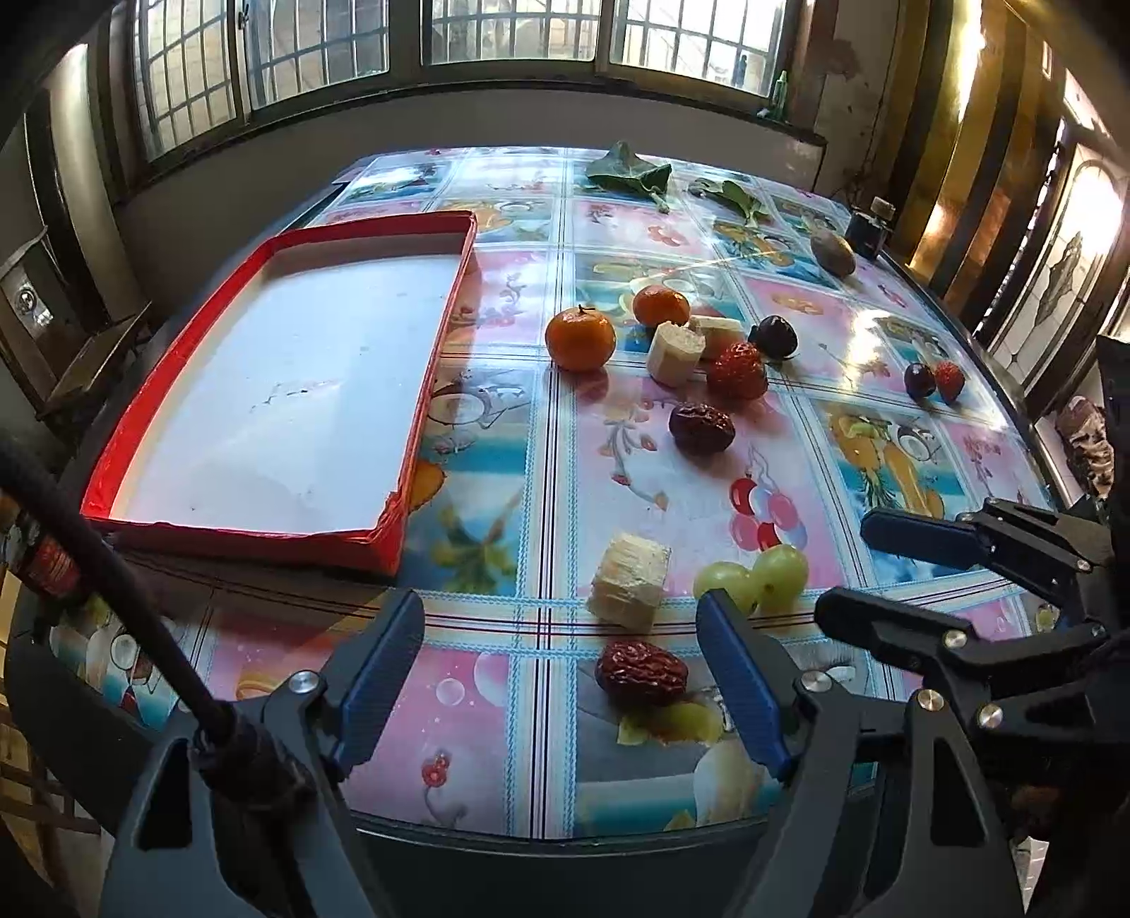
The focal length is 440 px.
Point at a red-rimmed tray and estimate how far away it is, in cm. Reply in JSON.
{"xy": [268, 438], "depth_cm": 18.4}
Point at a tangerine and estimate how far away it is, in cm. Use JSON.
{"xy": [578, 336], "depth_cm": 20.8}
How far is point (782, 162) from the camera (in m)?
1.017
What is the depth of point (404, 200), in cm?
39.5
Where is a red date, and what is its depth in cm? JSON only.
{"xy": [637, 674], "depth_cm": 11.8}
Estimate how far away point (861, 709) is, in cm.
6.1
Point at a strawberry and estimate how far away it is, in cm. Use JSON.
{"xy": [735, 374], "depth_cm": 20.7}
